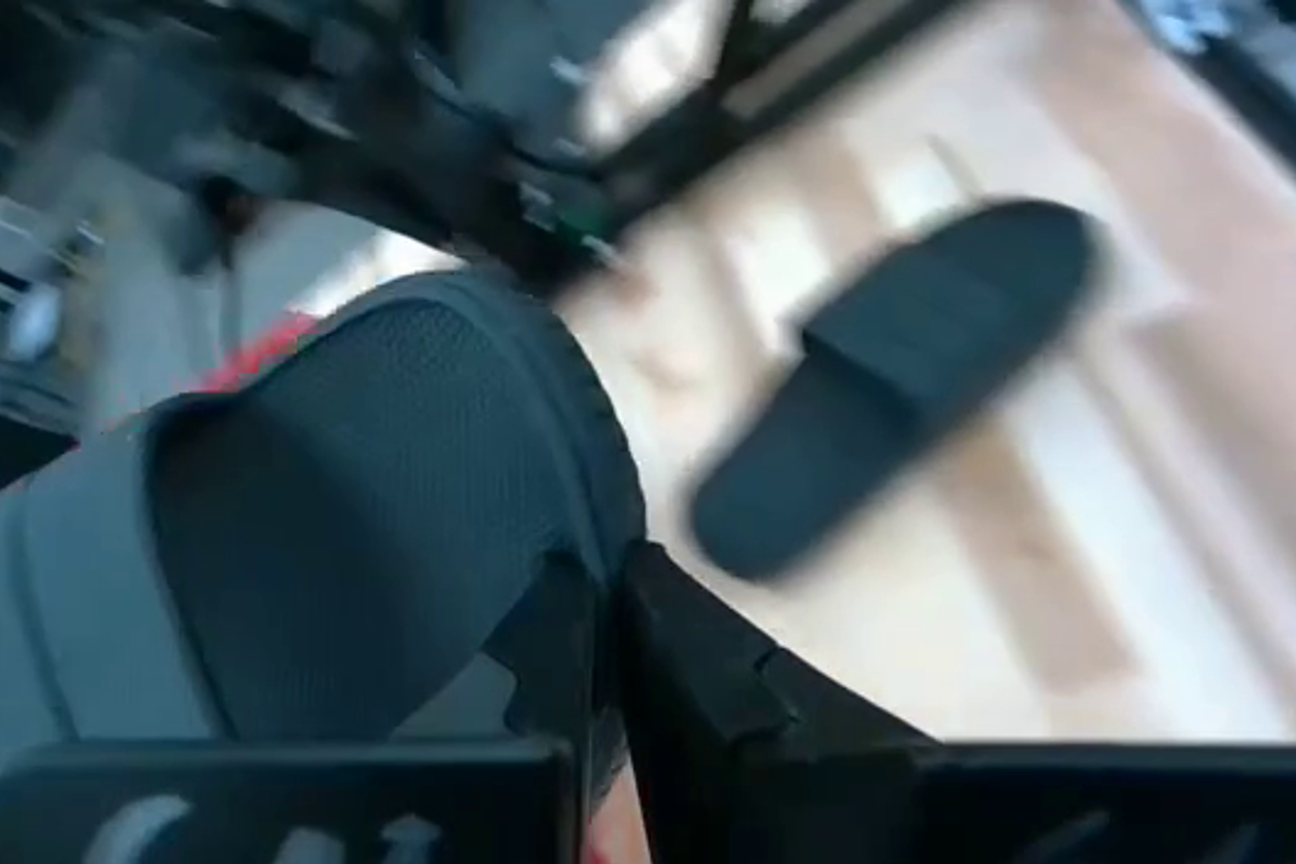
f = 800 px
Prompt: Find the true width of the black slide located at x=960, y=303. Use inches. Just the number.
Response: 3.2

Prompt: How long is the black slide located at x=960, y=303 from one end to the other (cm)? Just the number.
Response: 23.7

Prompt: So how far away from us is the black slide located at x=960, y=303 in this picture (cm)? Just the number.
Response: 36.0

